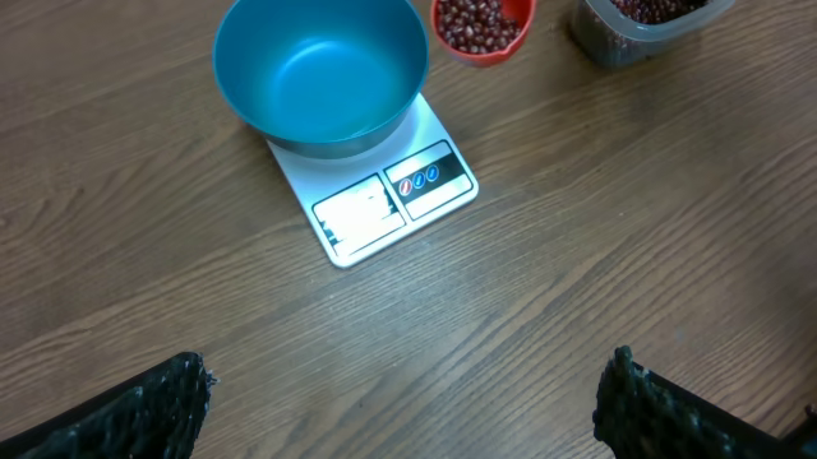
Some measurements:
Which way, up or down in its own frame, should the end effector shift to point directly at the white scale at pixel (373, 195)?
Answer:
down
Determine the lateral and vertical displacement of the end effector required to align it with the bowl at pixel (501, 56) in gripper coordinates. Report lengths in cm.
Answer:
right: 5.8 centimetres and up: 5.6 centimetres
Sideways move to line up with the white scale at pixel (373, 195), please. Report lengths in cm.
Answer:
left: 3.3 centimetres
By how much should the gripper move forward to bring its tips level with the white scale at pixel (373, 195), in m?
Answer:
0.279 metres
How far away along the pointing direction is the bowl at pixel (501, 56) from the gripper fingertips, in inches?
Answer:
8.5 inches
